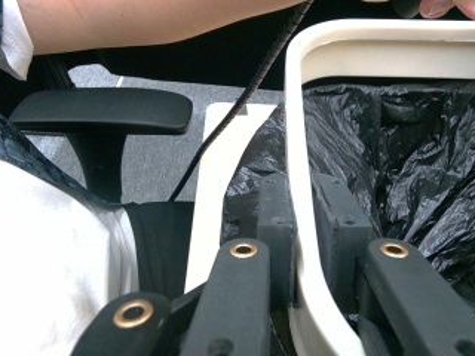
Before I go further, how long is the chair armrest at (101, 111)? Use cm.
26.7 cm
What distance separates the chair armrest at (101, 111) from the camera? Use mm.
489 mm
